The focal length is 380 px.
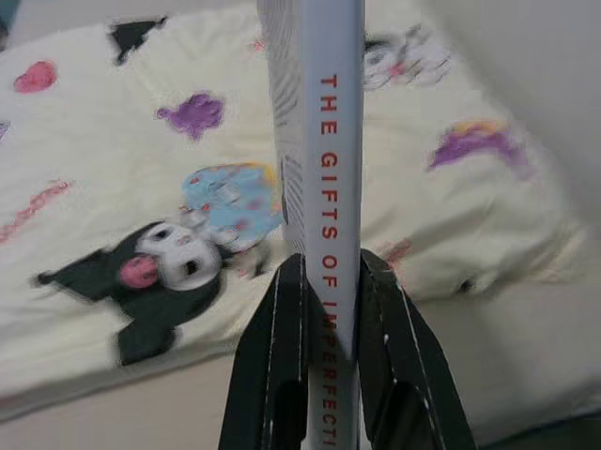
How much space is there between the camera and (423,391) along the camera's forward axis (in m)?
0.065

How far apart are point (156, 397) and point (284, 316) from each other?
1.409 feet

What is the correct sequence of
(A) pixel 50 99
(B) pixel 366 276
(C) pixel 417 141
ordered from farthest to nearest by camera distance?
(A) pixel 50 99, (C) pixel 417 141, (B) pixel 366 276

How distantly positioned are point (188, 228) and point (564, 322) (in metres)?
0.445

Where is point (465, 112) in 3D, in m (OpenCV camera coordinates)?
(0.224, -0.156, 0.536)

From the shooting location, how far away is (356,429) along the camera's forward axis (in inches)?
4.08

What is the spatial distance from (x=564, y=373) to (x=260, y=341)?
46.6 cm

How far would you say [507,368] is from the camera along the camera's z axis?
1.362 ft

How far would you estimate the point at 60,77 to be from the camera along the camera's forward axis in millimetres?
644

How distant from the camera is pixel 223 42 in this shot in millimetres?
672

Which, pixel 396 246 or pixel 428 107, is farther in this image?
pixel 428 107

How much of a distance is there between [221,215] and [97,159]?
0.222 meters

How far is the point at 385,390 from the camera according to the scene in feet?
0.227

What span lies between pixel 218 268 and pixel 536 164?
15.77 inches

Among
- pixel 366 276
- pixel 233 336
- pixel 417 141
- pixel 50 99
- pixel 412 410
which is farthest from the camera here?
pixel 50 99

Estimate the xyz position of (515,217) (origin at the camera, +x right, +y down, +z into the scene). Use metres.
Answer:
(0.238, -0.008, 0.434)

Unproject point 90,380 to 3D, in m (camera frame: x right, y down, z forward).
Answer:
(-0.223, 0.164, 0.404)

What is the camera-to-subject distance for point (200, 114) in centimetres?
59.0

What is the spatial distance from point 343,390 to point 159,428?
0.407 metres

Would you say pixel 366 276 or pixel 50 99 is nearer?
pixel 366 276

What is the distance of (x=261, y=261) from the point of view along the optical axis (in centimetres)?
45.1

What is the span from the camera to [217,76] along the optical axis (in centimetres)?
63.3
